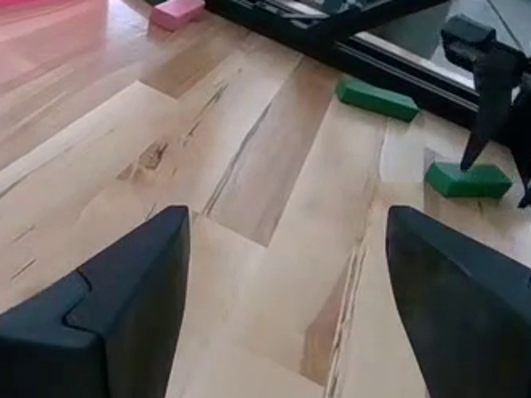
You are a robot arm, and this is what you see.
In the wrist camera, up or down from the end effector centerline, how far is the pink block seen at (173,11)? Up: 0.6 cm
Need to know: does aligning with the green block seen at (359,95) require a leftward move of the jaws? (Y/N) N
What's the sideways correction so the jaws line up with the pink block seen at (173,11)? Left: 7.8 cm
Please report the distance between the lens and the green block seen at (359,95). 46.6 cm
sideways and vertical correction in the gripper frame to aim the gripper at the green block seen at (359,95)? Right: 8.9 cm, down: 6.4 cm
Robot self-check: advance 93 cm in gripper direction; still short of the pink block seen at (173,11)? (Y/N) N
